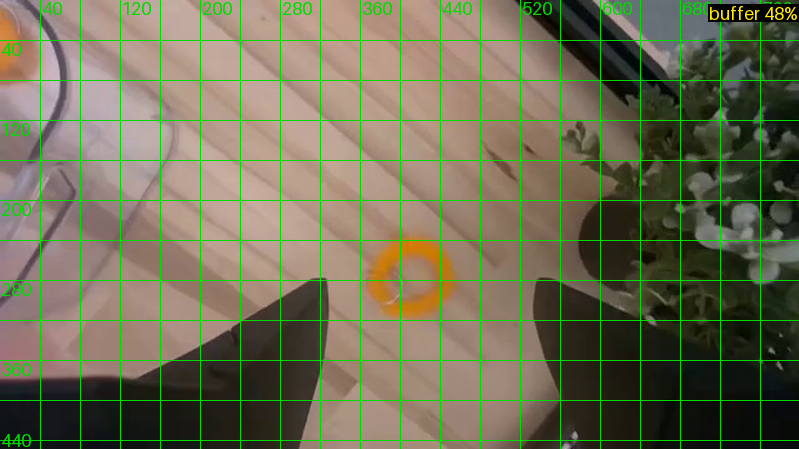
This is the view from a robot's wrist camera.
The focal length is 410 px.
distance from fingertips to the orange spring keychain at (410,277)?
0.150 meters
